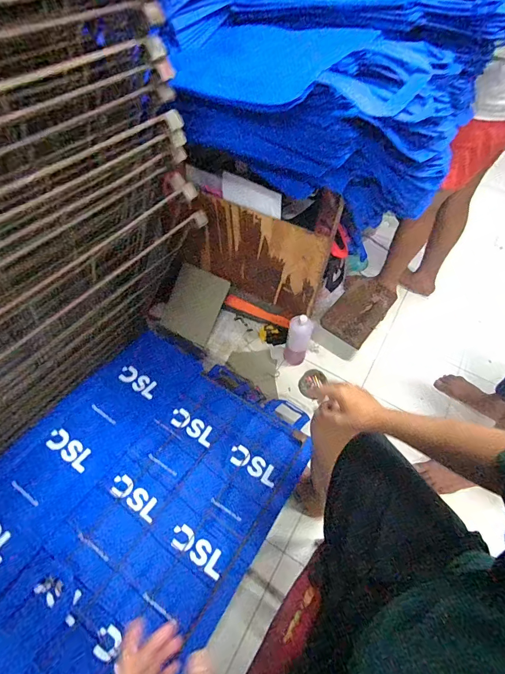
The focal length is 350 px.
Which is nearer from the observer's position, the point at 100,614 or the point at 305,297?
the point at 100,614

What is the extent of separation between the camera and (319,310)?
1367 mm

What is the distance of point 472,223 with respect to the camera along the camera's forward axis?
1.853 m

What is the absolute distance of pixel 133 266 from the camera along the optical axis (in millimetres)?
1170

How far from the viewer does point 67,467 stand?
907 mm

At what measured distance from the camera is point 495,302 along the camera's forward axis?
163.3cm

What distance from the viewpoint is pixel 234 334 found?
1.392m

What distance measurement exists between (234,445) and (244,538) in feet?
0.753

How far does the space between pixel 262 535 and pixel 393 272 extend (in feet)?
3.912

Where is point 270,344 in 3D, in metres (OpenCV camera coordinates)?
(0.071, 0.027, 1.361)

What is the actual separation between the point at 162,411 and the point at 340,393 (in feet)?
2.023

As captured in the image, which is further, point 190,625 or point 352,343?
point 352,343

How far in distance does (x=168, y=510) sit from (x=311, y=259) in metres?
0.787

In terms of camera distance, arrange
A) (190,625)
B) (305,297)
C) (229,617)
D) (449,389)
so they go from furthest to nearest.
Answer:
1. (449,389)
2. (305,297)
3. (229,617)
4. (190,625)

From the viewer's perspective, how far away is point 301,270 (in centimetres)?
108.8

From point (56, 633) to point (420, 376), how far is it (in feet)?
4.475

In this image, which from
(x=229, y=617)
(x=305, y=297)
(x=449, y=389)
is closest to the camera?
(x=229, y=617)

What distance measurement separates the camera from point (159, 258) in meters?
1.218

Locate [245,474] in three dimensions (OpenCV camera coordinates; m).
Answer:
(-0.018, 0.369, 0.935)

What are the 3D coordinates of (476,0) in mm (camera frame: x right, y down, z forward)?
(403, -605, 618)

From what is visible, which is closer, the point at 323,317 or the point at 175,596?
the point at 175,596

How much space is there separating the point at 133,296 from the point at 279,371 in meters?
0.577

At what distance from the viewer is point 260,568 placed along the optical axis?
3.056ft
